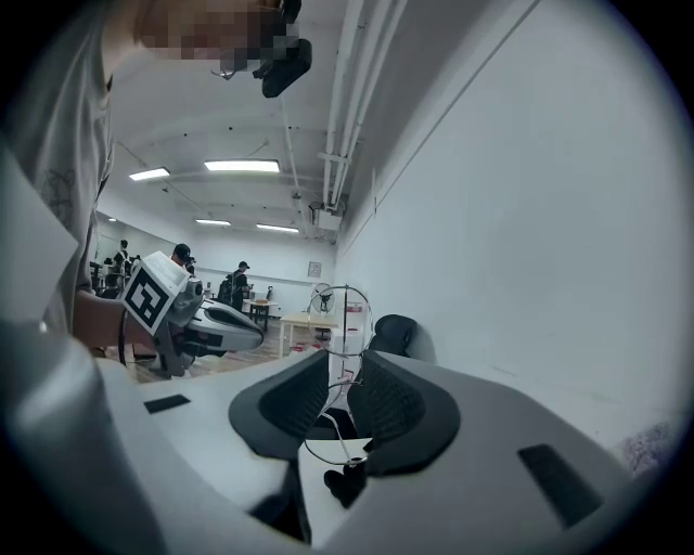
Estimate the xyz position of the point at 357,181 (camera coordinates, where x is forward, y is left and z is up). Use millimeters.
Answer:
(2803, -161, 1726)

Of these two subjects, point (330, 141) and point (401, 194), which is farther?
point (330, 141)

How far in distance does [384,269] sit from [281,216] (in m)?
4.33

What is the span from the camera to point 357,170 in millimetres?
2924

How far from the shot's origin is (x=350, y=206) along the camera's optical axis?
10.653 feet

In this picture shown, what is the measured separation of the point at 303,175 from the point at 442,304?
347.3 cm

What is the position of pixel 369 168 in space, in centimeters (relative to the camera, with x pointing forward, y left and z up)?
(203.2, -28.5, 146.7)

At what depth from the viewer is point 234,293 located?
333.9 cm

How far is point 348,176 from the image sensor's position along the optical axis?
303.1 cm

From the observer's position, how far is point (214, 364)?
186.3cm

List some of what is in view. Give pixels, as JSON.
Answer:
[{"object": "glasses", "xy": [343, 322]}]

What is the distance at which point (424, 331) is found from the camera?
683 millimetres

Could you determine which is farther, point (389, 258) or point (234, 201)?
point (234, 201)

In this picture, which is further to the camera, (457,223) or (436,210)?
(436,210)

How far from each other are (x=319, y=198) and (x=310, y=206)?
0.42 metres

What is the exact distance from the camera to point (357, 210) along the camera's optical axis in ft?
8.47

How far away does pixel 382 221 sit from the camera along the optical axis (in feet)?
4.63

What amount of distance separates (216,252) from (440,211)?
21.129 feet
